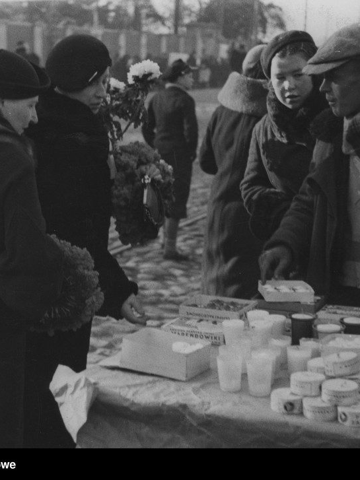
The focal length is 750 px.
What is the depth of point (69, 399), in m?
2.05
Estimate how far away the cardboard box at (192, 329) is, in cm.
241.0
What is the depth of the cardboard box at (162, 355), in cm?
217.8
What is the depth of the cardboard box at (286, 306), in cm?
265.8
